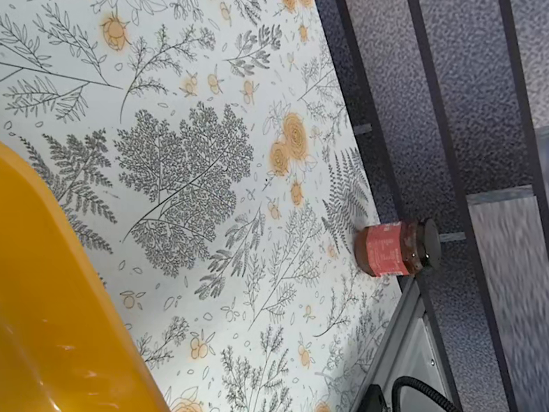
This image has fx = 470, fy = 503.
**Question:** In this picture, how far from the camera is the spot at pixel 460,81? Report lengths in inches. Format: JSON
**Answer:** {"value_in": 22.5}

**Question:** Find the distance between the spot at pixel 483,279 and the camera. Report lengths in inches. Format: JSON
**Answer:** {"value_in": 25.8}

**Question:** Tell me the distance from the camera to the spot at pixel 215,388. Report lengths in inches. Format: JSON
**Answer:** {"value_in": 13.2}

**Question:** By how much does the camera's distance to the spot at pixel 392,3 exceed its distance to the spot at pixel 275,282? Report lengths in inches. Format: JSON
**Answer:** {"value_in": 6.3}

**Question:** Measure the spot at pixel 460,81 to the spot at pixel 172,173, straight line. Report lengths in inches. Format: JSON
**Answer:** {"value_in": 15.6}

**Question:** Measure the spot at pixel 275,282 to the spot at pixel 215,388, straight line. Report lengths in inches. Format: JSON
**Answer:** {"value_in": 4.3}

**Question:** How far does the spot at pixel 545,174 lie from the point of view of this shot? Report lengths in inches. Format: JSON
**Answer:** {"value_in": 22.3}

